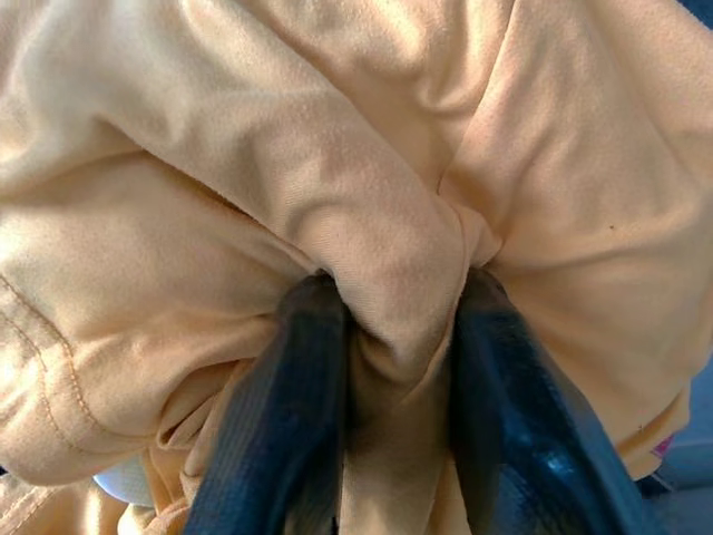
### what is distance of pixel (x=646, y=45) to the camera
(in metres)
0.089

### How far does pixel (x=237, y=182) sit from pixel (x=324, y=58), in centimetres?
2.6

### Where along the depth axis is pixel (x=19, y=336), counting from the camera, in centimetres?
9.0

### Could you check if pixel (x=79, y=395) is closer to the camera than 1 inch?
no

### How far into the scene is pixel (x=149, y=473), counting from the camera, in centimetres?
9.5

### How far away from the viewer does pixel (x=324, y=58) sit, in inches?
3.0

